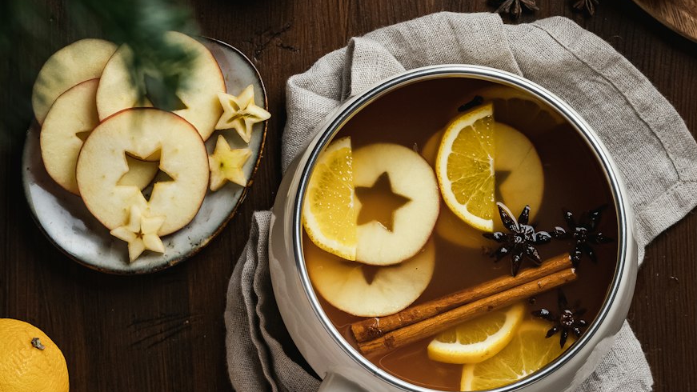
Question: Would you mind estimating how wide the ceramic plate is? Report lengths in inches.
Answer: 5.1 inches

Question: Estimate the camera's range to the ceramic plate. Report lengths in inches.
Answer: 28.2 inches

